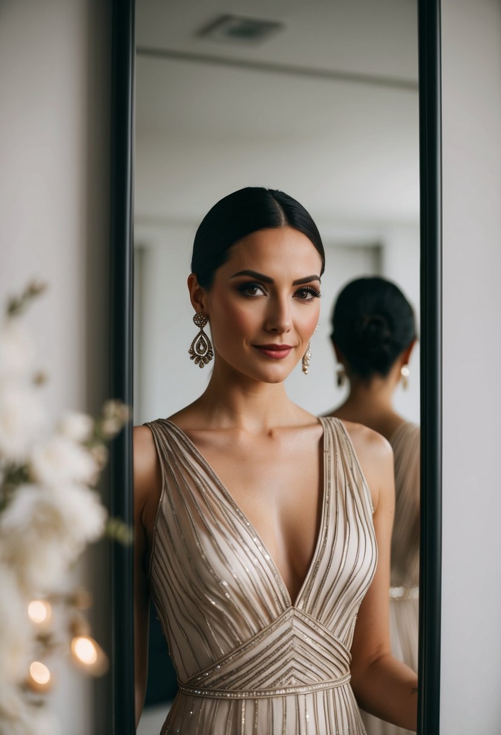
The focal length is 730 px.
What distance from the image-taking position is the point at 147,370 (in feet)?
3.56

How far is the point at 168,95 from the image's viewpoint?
3.63 feet

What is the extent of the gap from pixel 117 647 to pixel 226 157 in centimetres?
74

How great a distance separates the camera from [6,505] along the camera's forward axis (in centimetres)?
65

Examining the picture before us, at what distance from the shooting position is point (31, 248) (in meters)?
1.08

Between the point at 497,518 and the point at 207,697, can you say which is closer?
the point at 207,697

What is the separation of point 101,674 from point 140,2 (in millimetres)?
1004

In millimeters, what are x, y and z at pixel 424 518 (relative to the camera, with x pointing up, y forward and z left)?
(-256, 1242, -296)

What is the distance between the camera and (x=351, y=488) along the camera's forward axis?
1.19m

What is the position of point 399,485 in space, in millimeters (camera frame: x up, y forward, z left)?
(-202, 1255, -255)

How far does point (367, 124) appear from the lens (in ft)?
4.11

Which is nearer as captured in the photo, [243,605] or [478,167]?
[243,605]

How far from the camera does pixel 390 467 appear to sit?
1248mm

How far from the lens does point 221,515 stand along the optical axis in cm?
108

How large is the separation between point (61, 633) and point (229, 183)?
70 centimetres

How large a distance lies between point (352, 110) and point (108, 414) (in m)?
0.83

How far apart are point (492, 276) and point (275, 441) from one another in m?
0.55

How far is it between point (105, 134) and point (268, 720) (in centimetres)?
91

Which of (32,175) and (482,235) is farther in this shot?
(482,235)

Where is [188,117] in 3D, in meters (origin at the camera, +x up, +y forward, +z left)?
(0.38, 1.12, 0.09)

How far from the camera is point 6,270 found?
1.06m
